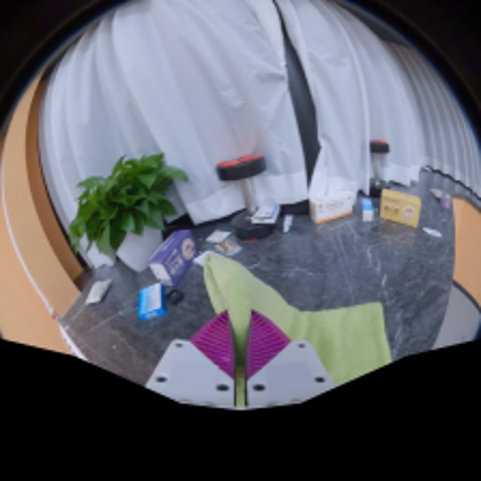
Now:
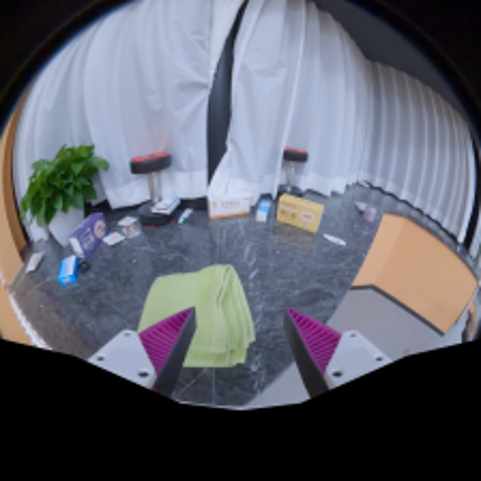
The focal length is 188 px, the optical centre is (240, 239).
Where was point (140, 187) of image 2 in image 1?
[228, 197]
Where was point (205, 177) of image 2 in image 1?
[304, 178]
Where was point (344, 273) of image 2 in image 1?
[447, 266]
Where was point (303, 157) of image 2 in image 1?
[386, 148]
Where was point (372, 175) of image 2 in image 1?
[430, 158]
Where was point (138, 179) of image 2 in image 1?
[225, 187]
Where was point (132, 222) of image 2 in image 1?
[224, 236]
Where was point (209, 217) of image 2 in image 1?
[314, 223]
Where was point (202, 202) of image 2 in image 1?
[304, 207]
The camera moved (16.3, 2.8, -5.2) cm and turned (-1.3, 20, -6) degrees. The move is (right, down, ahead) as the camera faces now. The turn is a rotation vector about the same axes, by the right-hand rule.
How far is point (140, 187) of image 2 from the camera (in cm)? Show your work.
In image 1: (228, 197)
Lens distortion: too large to triangulate
Estimated depth: about 71.4 cm
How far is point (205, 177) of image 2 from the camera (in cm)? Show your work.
In image 1: (304, 178)
Lens distortion: too large to triangulate
Estimated depth: about 70.3 cm
